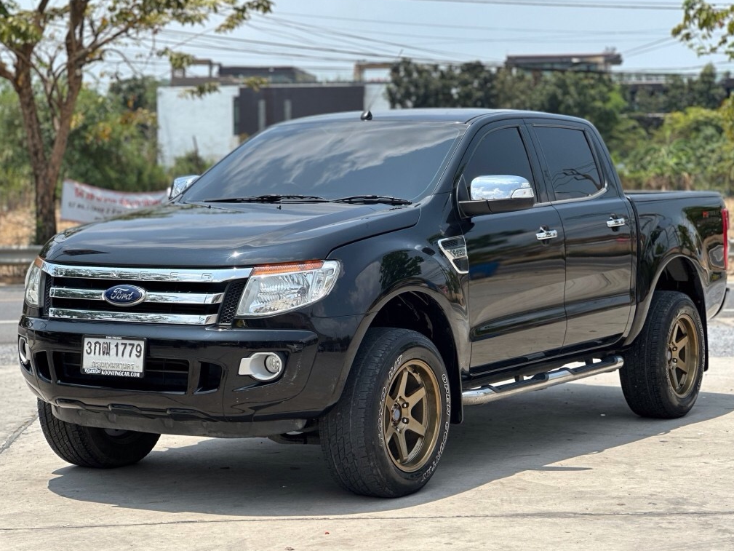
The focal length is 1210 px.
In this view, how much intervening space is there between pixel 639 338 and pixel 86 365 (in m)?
3.60

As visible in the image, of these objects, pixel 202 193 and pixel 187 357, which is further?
pixel 202 193

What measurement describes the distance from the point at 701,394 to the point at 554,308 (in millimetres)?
2458

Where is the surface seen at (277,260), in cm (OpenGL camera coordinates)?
(-37, 6, -498)

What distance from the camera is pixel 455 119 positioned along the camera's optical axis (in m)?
6.44

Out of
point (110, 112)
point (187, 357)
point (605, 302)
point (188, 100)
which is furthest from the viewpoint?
point (188, 100)

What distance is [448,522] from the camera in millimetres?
4915

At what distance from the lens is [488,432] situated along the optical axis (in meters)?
7.09

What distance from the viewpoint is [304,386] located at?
195 inches

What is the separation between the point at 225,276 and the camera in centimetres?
495

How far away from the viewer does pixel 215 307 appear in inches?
195

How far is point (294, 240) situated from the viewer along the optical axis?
5.07 metres

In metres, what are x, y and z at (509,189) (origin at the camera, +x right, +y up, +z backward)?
(0.69, 0.42, -5.88)

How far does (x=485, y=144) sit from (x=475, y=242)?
0.74 m

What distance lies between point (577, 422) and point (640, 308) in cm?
81

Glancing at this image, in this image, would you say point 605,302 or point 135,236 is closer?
point 135,236

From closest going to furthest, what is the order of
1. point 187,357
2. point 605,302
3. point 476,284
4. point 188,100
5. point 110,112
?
point 187,357 < point 476,284 < point 605,302 < point 110,112 < point 188,100

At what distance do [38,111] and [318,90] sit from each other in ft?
117

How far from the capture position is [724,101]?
75.5 feet

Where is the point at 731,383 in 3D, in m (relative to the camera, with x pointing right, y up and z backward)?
(2.65, -0.79, -8.83)

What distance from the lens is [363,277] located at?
514 cm

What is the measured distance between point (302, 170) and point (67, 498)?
2.05 meters

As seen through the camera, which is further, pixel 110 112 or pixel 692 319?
pixel 110 112
